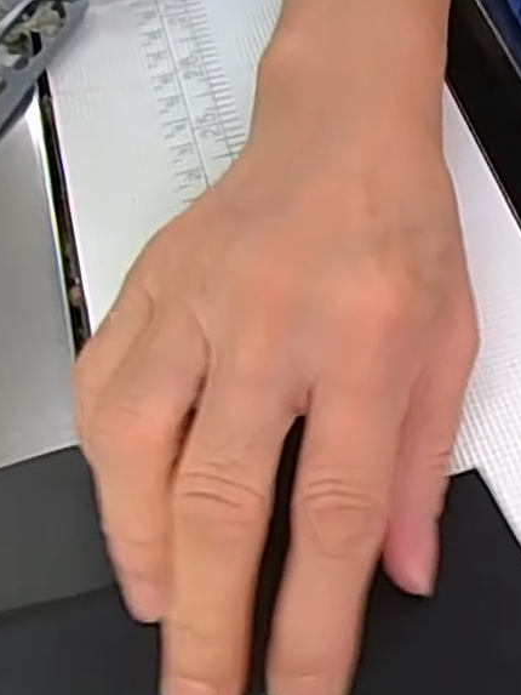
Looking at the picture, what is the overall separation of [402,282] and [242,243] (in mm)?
34

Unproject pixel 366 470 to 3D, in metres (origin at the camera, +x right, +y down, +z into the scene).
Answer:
(0.021, 0.023, 0.180)

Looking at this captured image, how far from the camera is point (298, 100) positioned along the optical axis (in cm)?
21.5

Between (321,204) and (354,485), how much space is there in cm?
5.9

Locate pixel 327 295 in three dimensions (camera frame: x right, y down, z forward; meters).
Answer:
(0.013, -0.010, 0.177)

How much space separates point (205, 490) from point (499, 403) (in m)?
0.084

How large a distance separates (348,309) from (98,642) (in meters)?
0.087

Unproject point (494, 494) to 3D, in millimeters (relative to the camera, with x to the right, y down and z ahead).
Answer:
(55, 34, 215)

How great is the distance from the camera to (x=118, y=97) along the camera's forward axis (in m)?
0.279

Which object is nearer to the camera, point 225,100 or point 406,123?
point 406,123

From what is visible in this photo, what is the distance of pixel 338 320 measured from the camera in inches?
6.96

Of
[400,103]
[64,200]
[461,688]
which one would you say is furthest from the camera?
[64,200]

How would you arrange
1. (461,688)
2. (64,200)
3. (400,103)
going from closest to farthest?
1. (461,688)
2. (400,103)
3. (64,200)

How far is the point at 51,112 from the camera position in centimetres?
27.9

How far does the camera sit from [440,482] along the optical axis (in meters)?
0.204

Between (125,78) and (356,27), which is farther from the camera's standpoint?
(125,78)

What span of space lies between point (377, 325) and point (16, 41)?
17.9 centimetres

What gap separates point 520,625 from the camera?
0.200 meters

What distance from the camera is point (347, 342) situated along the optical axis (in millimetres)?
177

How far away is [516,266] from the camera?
241mm

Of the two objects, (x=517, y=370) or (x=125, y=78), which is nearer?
(x=517, y=370)

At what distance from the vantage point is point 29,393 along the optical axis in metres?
0.397

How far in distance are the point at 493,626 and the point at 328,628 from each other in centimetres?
3.9
